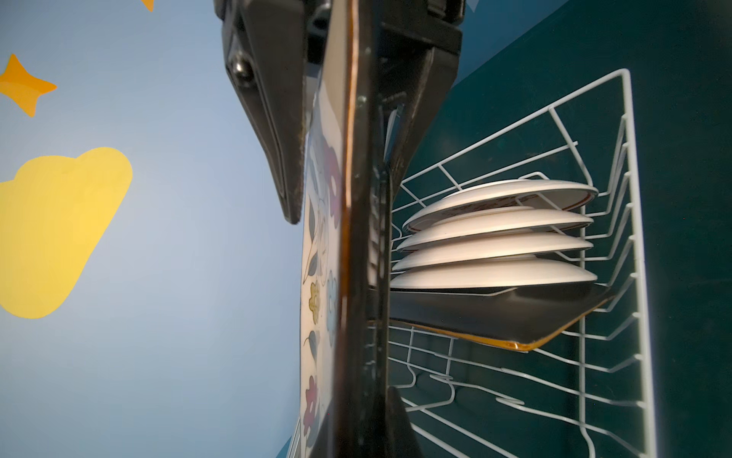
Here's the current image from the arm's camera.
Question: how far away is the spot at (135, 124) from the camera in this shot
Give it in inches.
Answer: 17.0 inches

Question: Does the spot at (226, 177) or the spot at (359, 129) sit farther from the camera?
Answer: the spot at (226, 177)

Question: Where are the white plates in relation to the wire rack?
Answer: The white plates are in the wire rack.

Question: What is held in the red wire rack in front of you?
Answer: The wire rack is white, not red, and it holds several plates.

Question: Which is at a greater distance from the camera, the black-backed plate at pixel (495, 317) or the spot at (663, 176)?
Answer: the spot at (663, 176)

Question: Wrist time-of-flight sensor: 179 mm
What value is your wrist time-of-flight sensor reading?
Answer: 179 mm

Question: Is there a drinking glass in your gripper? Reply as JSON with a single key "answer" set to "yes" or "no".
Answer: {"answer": "no"}

